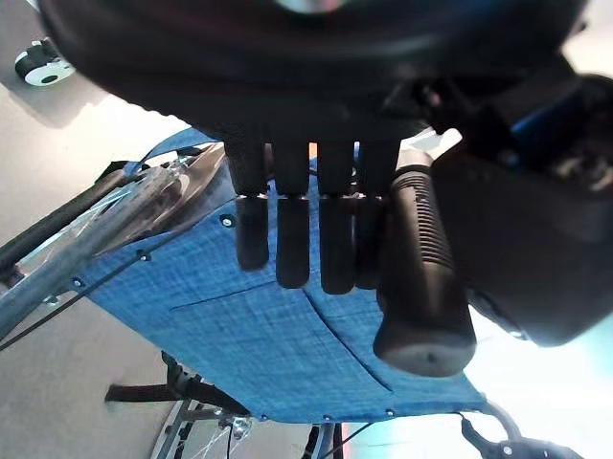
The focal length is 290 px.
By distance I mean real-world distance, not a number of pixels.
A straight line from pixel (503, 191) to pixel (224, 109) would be 6.7 centimetres long.
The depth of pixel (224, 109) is 7.1 centimetres.
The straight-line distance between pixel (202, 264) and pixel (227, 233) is 5.5 centimetres.
